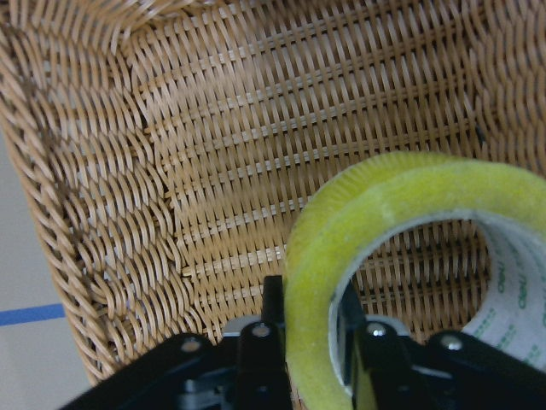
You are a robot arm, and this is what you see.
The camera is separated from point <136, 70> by 22.0 centimetres.
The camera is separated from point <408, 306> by 22.4 centimetres.
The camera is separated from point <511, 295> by 17.6 centimetres.
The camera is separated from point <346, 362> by 12.4 centimetres.
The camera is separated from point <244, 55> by 21.4 centimetres.
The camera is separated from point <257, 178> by 22.2 centimetres.
